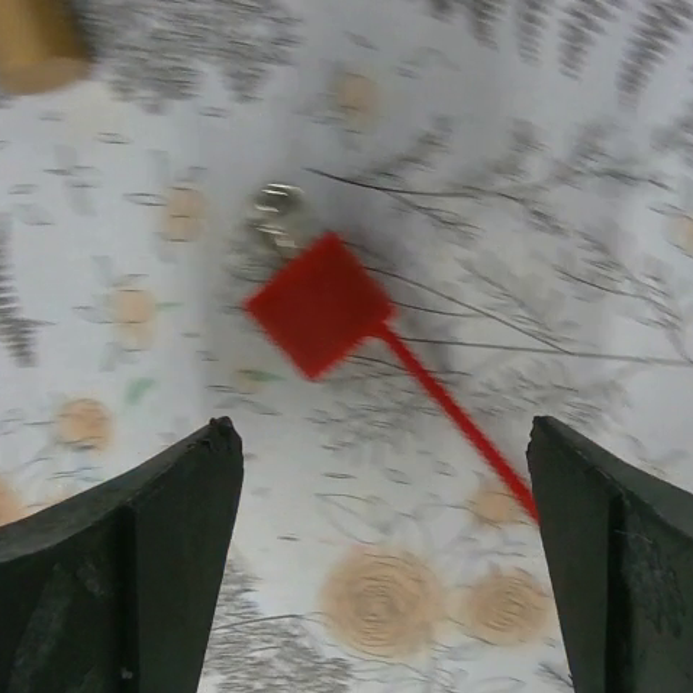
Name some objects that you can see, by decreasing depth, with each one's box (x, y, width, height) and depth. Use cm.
1. small metal object: [246, 183, 67, 78], 18.9 cm
2. red spatula: [245, 232, 293, 288], 17.3 cm

